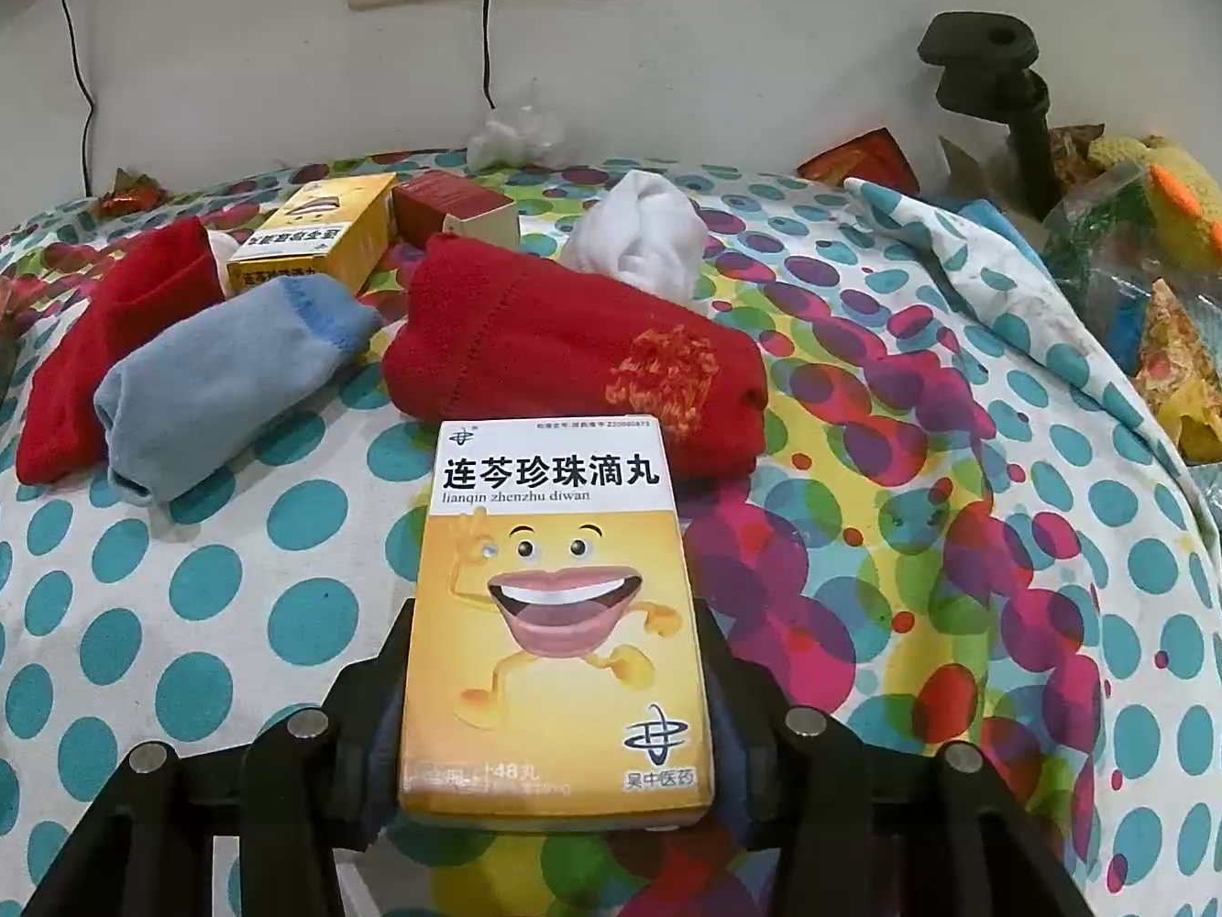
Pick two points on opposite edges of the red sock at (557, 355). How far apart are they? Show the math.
Actual span ≈ 9.7 cm
Edge pixels: (405, 321), (767, 402)
Span in pixels = √((767 - 405)² + (402 - 321)²) = 371 px
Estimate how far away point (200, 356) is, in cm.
13.4
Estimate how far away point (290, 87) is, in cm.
29.4
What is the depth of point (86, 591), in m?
0.128
